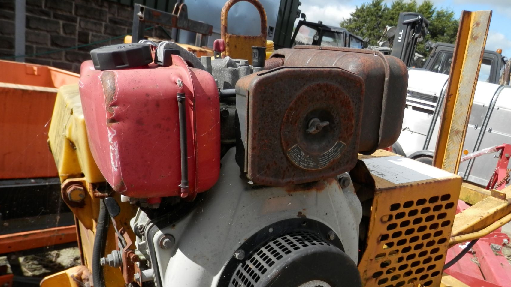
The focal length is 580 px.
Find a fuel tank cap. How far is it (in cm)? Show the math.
Location: (121, 56)
Edge pixels: (92, 59), (150, 53)
Size in pixels = √((150 − 92)² + (59 − 53)²) = 58 px
Actual size ≈ 7.8 cm
Distance = focal length × actual size / size in pixels = 580 × 7.8 / 58 = 78.0 cm
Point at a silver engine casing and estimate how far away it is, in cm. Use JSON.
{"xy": [226, 236], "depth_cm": 82.6}
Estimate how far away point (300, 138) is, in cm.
79.1
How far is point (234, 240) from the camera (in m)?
0.83
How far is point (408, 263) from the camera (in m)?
1.09
